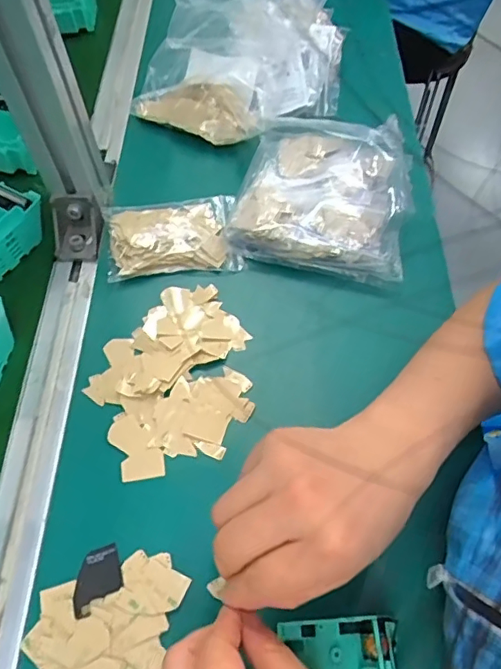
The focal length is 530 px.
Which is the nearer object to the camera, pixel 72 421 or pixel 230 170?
pixel 72 421

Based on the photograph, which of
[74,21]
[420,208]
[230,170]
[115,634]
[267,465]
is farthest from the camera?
[74,21]

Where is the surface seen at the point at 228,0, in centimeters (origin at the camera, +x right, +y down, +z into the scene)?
(-2.1, -30.6, 48.1)

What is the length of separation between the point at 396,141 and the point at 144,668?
0.45 m

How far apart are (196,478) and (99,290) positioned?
0.18m

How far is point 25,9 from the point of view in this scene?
321mm

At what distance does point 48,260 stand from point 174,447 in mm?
212

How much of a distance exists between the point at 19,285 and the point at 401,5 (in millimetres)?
740

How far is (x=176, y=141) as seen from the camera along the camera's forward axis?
52.7 cm

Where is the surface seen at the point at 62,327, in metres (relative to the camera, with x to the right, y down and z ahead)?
(-0.152, -0.006, 0.424)

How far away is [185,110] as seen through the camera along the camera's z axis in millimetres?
510

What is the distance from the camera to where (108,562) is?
337mm

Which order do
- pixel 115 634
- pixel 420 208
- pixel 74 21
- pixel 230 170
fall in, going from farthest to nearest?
pixel 74 21
pixel 230 170
pixel 420 208
pixel 115 634

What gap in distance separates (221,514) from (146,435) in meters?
0.14

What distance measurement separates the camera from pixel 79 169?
0.43 meters

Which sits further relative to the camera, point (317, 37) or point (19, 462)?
point (317, 37)

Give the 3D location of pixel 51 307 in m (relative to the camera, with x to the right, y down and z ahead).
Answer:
(-0.166, -0.022, 0.437)

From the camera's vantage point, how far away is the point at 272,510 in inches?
9.18

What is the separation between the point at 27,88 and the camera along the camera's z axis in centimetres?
36.3

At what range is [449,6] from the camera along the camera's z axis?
0.82 metres

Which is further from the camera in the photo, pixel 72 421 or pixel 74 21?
pixel 74 21

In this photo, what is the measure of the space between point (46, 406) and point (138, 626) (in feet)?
0.54

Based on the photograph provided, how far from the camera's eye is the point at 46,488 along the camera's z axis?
36.1 centimetres
